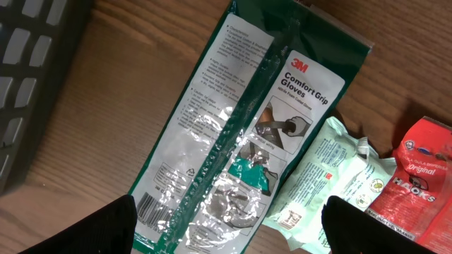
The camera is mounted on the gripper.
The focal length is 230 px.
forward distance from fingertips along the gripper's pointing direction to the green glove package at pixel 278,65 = 6 inches
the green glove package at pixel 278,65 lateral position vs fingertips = Right 2 inches
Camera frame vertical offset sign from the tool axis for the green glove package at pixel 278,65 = Up
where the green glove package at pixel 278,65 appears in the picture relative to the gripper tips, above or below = Above
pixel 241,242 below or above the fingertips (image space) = Below
